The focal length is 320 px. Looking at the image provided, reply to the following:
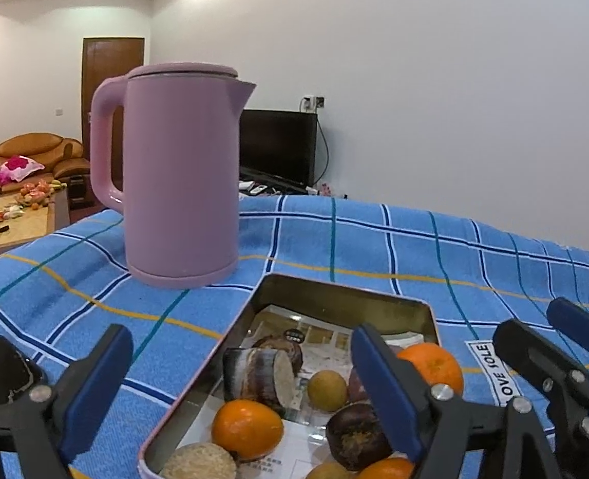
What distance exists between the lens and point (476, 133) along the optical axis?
1.23m

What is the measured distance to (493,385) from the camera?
215 millimetres

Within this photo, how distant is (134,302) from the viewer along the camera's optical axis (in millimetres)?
270

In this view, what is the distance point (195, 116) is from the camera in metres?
0.26

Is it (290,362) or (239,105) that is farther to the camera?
(239,105)

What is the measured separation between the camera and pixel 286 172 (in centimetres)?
196.7

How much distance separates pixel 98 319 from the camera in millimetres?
232

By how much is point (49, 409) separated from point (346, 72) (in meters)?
1.93

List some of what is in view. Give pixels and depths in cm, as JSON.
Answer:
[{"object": "pink tin tray", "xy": [167, 422], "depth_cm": 12.4}, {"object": "pink electric kettle", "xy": [180, 181], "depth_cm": 28.1}]

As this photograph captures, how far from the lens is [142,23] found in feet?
10.65

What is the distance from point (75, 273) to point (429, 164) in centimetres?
154.5

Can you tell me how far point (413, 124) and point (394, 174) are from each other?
0.29 metres

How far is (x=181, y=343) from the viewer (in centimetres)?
22.8

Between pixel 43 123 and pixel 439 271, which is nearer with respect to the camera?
pixel 439 271

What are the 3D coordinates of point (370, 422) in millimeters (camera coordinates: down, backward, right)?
(98, -147, 45)

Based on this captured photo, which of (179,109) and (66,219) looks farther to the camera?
(66,219)

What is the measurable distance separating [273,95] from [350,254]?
78.52 inches

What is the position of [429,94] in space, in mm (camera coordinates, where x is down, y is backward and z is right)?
(-707, -1349, 697)
